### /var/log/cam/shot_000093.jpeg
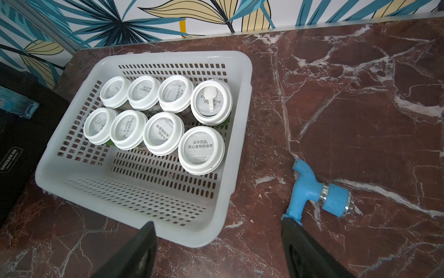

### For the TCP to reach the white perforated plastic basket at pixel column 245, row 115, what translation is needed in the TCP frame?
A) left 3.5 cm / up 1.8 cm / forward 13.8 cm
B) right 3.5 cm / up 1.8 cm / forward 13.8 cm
B) right 3.5 cm / up 1.8 cm / forward 13.8 cm

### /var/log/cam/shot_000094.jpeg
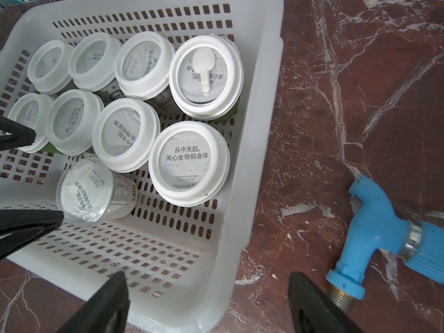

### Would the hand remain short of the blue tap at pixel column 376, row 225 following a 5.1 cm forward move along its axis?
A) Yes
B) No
A) Yes

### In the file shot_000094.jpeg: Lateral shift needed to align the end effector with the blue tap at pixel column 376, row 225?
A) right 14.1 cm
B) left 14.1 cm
A) right 14.1 cm

